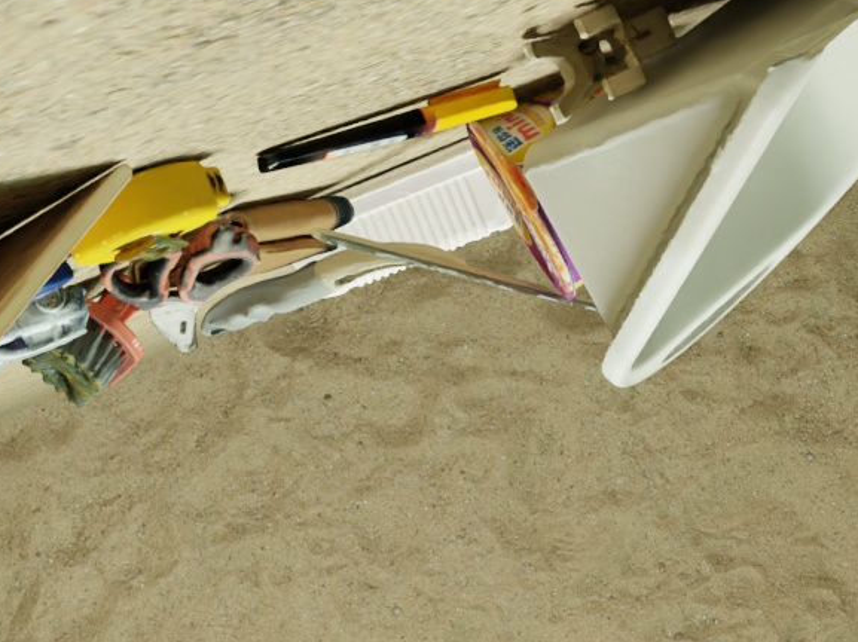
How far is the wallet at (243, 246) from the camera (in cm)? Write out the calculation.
Endpoints: (120, 299), (344, 197)
True size ~ 13.9 cm
Apparent size = sqrt((344 - 120)**2 + (299 - 197)**2) = 246 px
Focal length ~ 1360 px
Distance = focal length * true size / apparent size = 1360 * 13.9 / 246 = 76.8 cm
